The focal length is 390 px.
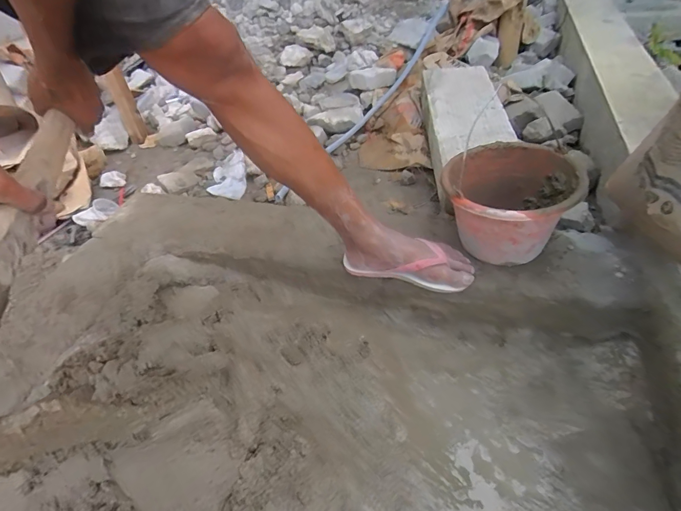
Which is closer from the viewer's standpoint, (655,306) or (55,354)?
(655,306)

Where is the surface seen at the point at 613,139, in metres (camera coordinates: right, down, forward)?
(0.617, -0.263, 0.883)

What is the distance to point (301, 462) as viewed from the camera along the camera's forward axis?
585 mm

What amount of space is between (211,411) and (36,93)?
1.634ft

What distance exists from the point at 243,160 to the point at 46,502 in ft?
3.002

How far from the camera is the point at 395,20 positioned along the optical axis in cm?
164.2

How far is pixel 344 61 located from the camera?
1497 millimetres

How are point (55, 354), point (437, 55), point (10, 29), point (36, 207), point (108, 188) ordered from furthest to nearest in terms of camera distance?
1. point (10, 29)
2. point (437, 55)
3. point (108, 188)
4. point (55, 354)
5. point (36, 207)

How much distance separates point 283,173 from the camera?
1.939 feet

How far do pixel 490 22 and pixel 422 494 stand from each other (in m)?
1.434

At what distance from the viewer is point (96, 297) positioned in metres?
0.813

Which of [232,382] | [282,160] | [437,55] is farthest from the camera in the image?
[437,55]

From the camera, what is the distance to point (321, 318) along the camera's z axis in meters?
0.822

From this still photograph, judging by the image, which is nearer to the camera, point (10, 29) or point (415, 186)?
point (415, 186)

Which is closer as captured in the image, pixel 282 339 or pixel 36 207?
pixel 36 207

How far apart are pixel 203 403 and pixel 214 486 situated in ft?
0.386

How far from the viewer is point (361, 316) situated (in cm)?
83.2

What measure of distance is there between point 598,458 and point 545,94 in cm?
104.1

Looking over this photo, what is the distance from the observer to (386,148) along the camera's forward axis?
1178 millimetres

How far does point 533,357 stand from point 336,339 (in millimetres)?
371

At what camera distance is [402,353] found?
764mm

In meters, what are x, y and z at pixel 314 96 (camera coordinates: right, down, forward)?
(-0.096, -0.580, 1.418)

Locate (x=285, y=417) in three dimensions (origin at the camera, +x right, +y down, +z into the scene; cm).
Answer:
(-9.2, 27.3, 65.7)
